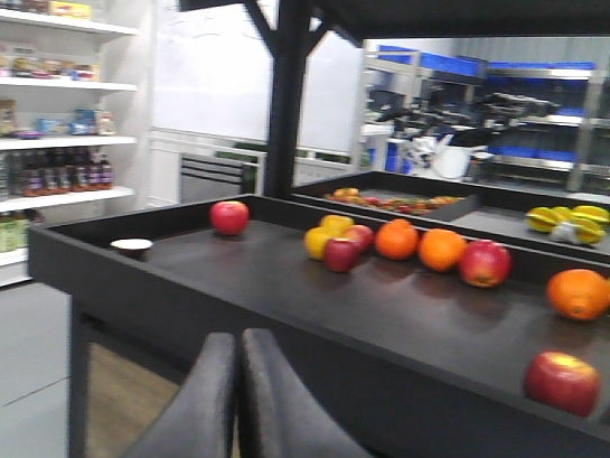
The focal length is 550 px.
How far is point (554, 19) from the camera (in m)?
1.40
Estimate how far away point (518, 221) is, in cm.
180.4
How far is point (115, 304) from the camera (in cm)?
96.4
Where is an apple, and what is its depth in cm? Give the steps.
Position in the image: (227, 214)
Opposite edges: (210, 217), (249, 217)
Span in pixels = 249 − 210 = 39 px
Real span ≈ 9.7 cm
Distance from the camera = focal length × real span ÷ span in pixels = 550 × 9.7 ÷ 39 = 136.8 cm
